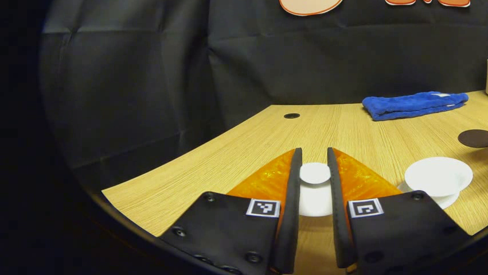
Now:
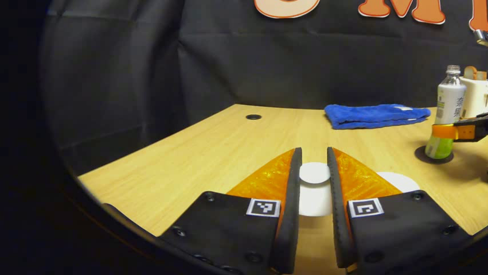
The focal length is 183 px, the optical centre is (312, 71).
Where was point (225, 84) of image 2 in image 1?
[260, 86]
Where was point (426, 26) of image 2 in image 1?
[453, 10]
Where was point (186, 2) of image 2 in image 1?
[210, 9]
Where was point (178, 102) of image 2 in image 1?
[214, 107]
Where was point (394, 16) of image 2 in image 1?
[420, 2]
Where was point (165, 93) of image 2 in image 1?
[199, 99]
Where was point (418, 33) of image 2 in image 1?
[446, 18]
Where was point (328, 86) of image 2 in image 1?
[365, 79]
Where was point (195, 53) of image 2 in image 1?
[227, 57]
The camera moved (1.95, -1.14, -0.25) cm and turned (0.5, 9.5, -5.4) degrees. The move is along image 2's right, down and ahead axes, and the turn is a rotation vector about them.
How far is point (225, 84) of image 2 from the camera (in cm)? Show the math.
Match in image 1: (260, 86)
Lens distortion: too large to triangulate
Depth by eye ≈ 71.1 cm
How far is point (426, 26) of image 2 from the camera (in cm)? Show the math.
Match in image 1: (453, 10)
Lens distortion: too large to triangulate
Depth by eye ≈ 59.1 cm
